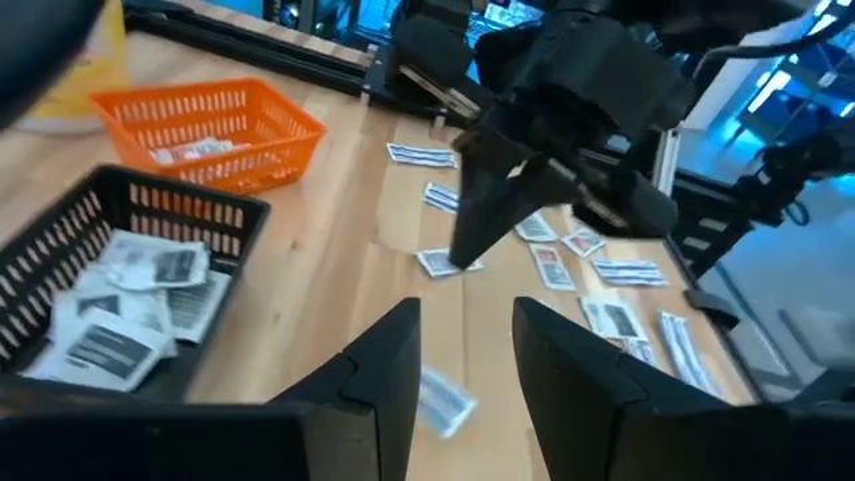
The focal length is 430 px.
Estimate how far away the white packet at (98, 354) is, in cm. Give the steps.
True size ≈ 5.2 cm
Edges: (59, 339), (146, 374)
Apparent size = √((146 - 59)² + (374 - 339)²) = 94 px
Distance = focal length · true size / apparent size = 430 · 5.2 / 94 = 23.8 cm
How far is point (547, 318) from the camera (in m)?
0.09
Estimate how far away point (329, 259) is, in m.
0.36
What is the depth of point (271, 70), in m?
0.59
